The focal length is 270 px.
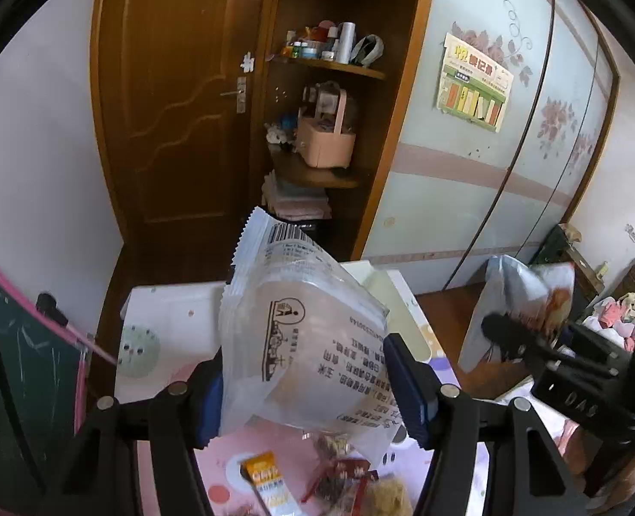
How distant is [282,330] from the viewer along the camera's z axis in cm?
8.0

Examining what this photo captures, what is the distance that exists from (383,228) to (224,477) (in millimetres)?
999

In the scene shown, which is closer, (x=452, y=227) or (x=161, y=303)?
(x=161, y=303)

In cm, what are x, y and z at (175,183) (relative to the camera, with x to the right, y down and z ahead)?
(-79.2, -42.9, 129.0)

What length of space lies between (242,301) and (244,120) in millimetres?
1349

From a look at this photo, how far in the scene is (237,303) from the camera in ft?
0.281

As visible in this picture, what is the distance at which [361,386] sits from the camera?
0.301ft

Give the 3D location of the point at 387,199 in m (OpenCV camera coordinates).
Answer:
(0.266, -0.222, 0.967)

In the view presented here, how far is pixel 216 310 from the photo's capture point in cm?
50.0

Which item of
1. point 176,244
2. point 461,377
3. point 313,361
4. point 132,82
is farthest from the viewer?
point 176,244

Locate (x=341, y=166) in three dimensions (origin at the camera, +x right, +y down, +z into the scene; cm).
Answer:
(9.4, -35.5, 98.5)

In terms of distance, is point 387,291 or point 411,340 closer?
point 411,340

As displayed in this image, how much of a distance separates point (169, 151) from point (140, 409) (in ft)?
4.767

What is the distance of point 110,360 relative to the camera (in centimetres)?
54.4

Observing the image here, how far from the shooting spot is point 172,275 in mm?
1358

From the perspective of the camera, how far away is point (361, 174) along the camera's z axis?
93.7cm

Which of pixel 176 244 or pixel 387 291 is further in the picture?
pixel 176 244

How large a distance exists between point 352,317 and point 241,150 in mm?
1398

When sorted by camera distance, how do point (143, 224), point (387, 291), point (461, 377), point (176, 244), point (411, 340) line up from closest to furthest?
point (411, 340) → point (387, 291) → point (461, 377) → point (143, 224) → point (176, 244)

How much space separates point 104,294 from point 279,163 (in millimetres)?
1152

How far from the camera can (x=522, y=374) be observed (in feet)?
3.896

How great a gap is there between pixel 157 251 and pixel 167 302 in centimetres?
121.8

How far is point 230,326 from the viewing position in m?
0.083
